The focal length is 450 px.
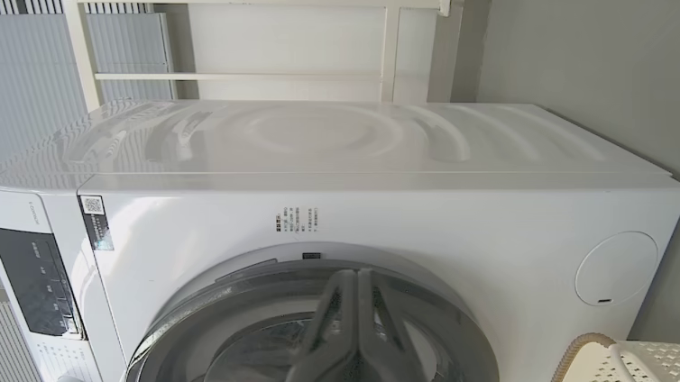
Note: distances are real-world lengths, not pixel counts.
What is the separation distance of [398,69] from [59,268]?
987 mm

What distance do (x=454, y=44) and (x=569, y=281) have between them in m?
0.778

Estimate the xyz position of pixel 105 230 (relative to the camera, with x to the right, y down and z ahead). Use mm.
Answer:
(-226, 38, 425)

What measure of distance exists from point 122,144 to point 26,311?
21.1 cm

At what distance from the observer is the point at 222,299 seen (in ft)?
1.367

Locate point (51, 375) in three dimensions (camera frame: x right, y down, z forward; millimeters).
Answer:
(-346, 221, 517)

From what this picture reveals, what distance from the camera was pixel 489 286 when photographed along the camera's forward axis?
47.9 cm

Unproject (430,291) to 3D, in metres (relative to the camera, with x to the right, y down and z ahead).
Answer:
(0.089, 0.100, 0.437)

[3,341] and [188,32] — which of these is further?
[3,341]

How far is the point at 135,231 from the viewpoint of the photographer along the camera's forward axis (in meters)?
0.430

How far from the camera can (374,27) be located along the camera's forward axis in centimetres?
116.9

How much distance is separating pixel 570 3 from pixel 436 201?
53.6 cm

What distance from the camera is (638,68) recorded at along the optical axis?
583mm

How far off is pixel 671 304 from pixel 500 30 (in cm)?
71.2

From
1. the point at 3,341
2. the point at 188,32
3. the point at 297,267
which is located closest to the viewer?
the point at 297,267

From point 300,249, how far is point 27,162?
306 mm

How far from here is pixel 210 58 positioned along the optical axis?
1162 mm

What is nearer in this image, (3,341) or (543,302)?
(543,302)

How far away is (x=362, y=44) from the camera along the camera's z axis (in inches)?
46.50

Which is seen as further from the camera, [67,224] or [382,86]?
[382,86]

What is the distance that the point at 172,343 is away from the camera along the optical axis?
17.30 inches

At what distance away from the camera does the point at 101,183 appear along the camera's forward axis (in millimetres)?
422

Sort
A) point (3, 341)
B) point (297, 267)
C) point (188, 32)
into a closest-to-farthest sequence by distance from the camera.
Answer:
point (297, 267), point (188, 32), point (3, 341)
